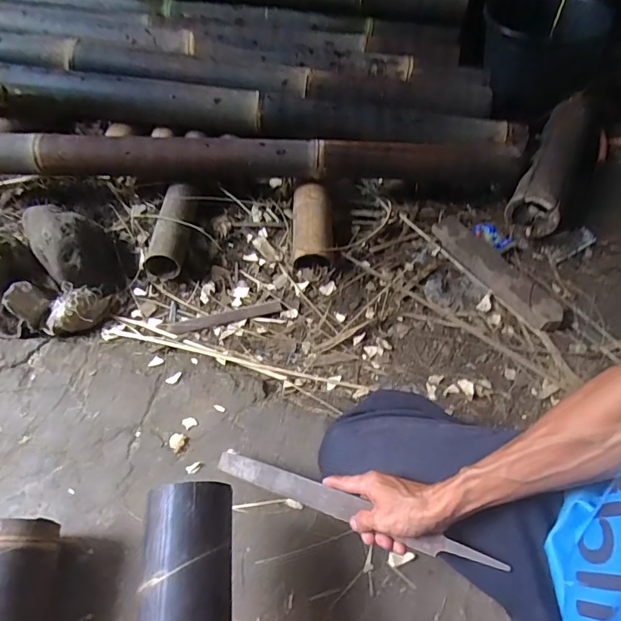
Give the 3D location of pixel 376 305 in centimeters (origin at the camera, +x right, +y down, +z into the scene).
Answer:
(12.1, -0.9, 82.3)

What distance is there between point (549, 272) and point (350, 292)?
0.395 m

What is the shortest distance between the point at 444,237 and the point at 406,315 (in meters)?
0.199

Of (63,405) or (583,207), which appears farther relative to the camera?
(583,207)

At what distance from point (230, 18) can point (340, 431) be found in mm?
970

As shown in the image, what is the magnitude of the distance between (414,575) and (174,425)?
379 millimetres

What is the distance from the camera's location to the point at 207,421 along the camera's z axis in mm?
662

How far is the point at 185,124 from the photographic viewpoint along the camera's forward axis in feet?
3.048

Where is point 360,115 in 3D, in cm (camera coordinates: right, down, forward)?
(10.0, -39.1, 89.6)

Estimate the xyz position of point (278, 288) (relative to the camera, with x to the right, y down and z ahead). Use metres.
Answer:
(-0.059, -0.041, 0.824)

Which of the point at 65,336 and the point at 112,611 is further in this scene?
the point at 65,336

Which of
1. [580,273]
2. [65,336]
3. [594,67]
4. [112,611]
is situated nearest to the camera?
[112,611]

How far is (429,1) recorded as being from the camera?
3.349ft

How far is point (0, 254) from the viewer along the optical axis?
75.1 centimetres

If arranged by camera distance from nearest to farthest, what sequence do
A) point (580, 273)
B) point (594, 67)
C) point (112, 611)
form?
point (112, 611) < point (580, 273) < point (594, 67)

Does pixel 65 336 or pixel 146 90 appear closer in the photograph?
pixel 65 336

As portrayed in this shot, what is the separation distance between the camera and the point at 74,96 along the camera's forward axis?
886mm

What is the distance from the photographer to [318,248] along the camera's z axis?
80.0cm

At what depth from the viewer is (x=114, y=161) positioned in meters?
0.805

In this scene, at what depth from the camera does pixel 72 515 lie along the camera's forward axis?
59.3 cm

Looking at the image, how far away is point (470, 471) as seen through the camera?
40.5cm

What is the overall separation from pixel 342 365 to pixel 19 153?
670mm

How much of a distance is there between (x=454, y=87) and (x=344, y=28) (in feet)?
1.010
